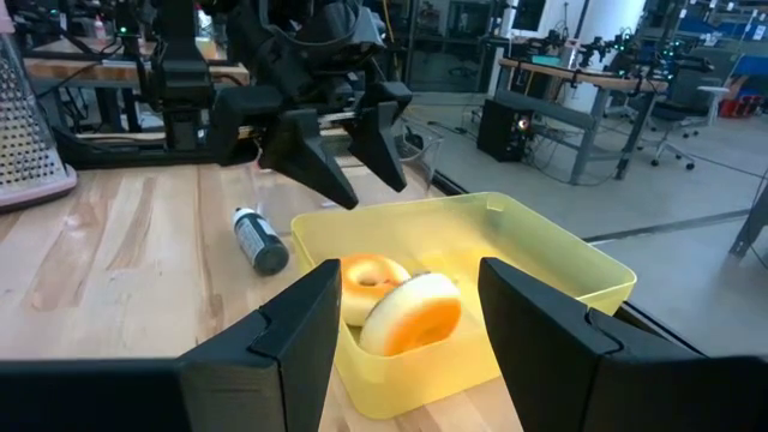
If a cover slid in from the right edge of the image, would the small dark bottle located at [262, 246] be hidden after or before the donut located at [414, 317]?
Answer:
After.
If both were the same real size, which would look smaller in the photo: the donut or the small dark bottle located at [262, 246]?
Answer:
The small dark bottle.
If the image were flipped left-to-right, on which side of the donut would the small dark bottle located at [262, 246] be, right or left?
Answer:
Right.
If a loop walks image rows from top to bottom, which of the small dark bottle located at [262, 246] or the donut does it hit last?
Answer:
The donut.
If you slide a card upward over the picture from the bottom, which of the donut or the small dark bottle located at [262, 246] disappears later?
Answer:
The small dark bottle.
